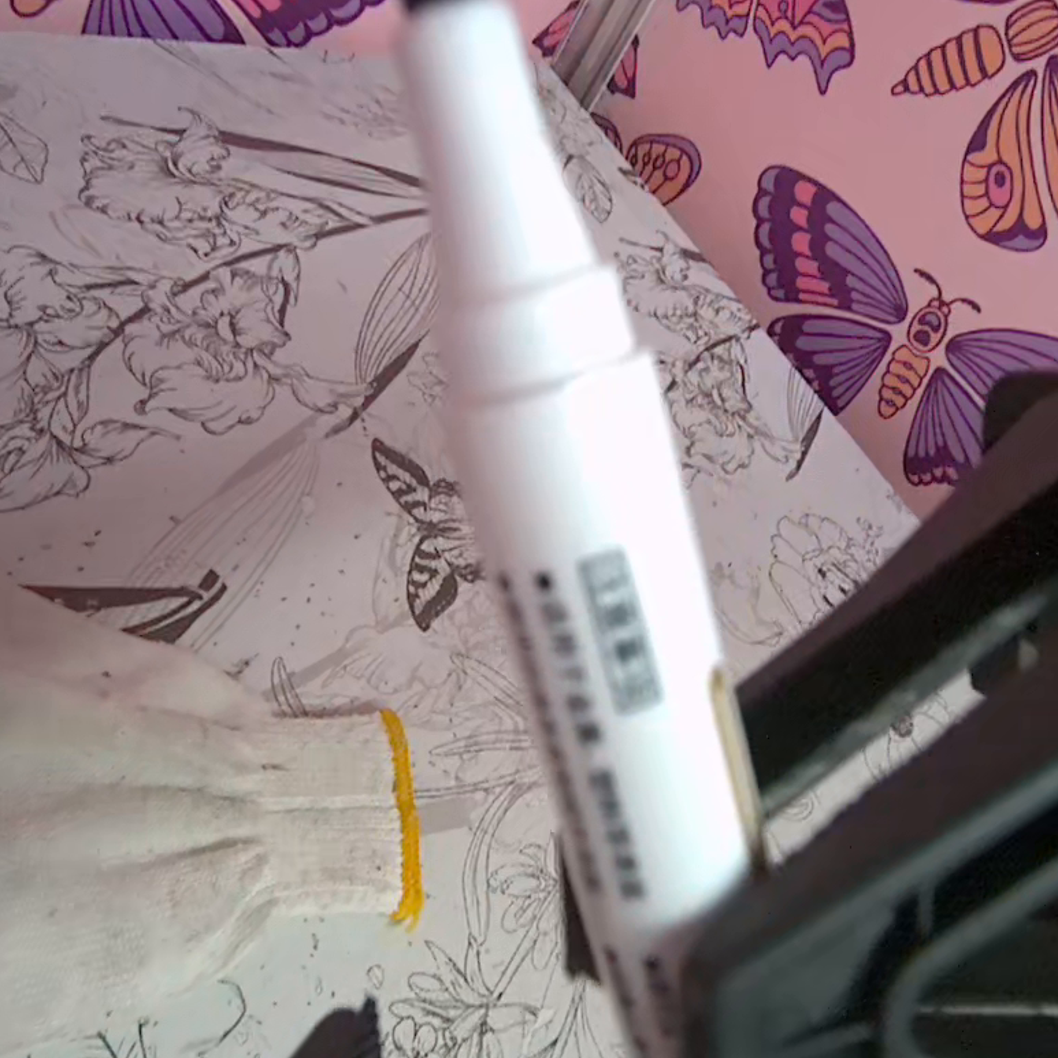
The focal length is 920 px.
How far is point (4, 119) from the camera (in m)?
0.40
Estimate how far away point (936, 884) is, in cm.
6.5
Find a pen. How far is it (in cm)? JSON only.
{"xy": [556, 418], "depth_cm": 5.3}
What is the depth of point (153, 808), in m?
0.28
